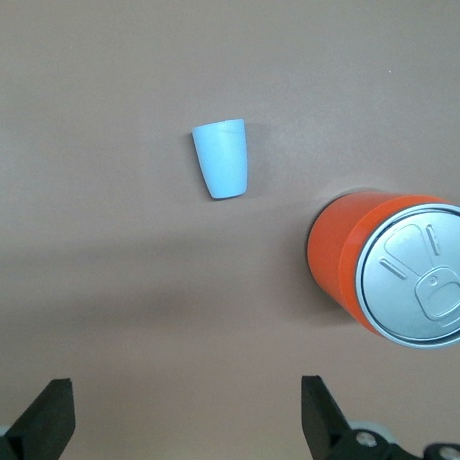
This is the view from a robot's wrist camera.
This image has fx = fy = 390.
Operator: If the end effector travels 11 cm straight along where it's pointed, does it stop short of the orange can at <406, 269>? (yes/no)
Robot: Yes
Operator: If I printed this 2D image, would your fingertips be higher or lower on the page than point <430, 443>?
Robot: The fingertips are higher in the 2D image.
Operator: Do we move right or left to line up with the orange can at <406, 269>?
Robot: right
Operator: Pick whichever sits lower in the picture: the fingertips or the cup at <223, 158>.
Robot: The fingertips are lower in the picture.
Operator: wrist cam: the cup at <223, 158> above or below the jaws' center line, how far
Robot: 13.1 cm up.
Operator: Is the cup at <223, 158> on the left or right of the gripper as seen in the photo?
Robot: Right, that's it.
